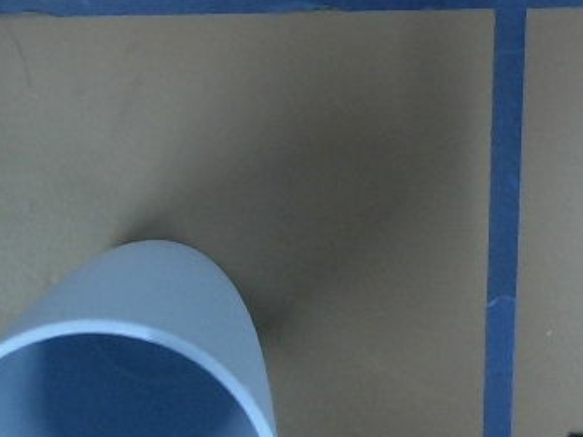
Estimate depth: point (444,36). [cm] I'd estimate 24.9 centimetres.
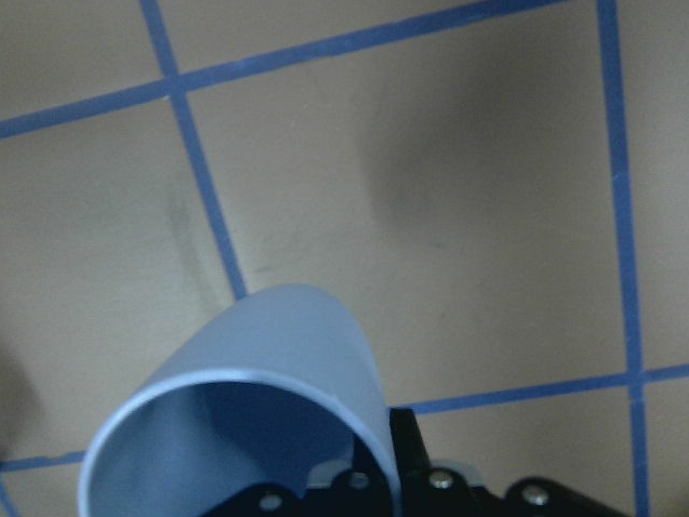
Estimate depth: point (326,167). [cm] I'd estimate 29.3 centimetres.
